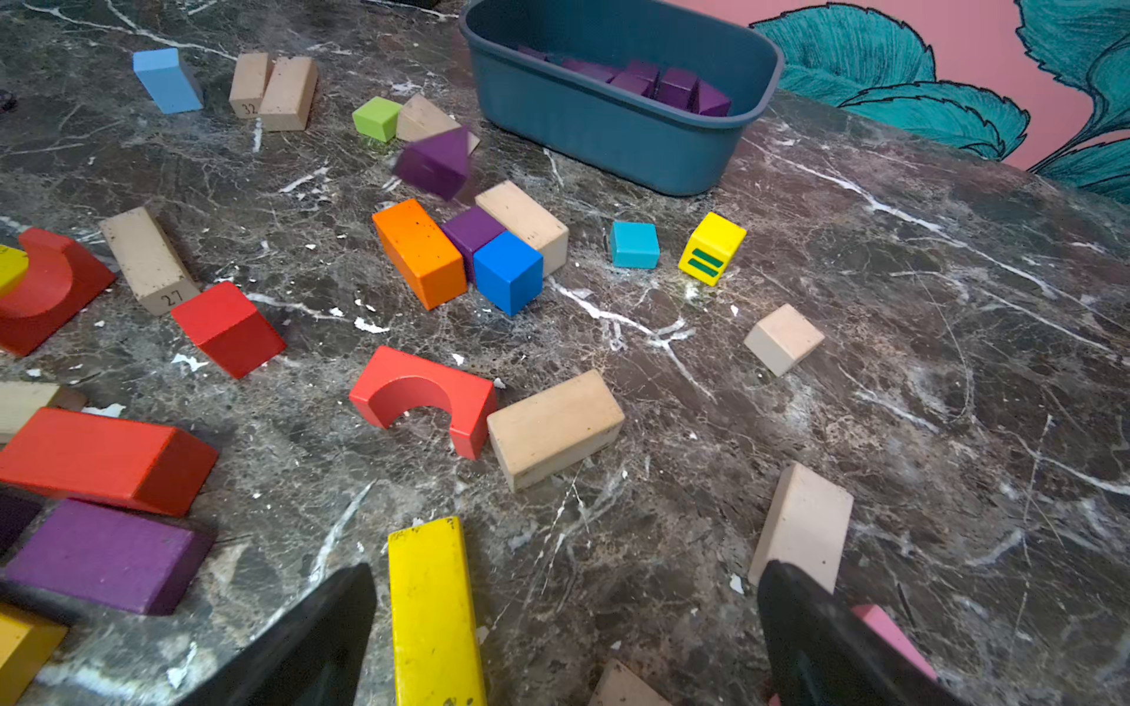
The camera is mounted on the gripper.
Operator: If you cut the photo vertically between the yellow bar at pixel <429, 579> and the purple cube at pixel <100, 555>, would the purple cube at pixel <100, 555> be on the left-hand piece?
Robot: yes
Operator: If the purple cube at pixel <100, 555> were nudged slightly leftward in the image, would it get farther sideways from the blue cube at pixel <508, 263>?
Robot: yes
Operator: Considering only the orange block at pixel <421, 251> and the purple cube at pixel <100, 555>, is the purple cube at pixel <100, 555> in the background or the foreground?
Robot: the foreground
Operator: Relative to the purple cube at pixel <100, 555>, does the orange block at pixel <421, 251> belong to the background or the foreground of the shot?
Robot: the background
